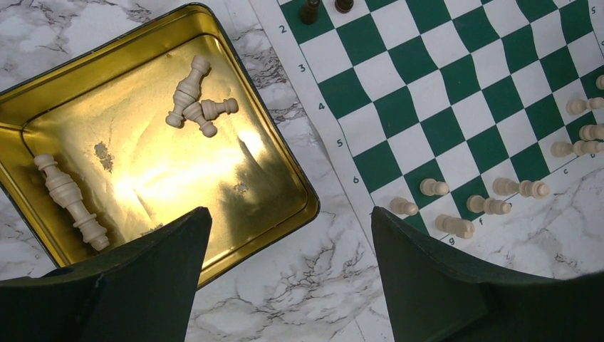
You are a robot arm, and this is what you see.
1. If I'm looking through this camera, how far away is the chessboard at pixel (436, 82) (inches)?
11.4 inches.
2. depth from camera for the gold tray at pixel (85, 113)
In inches, please.
9.4 inches.
3. Align with the gold tray: left or right?
Left.
4. To center the gripper on the chessboard, go left or right?
Right.
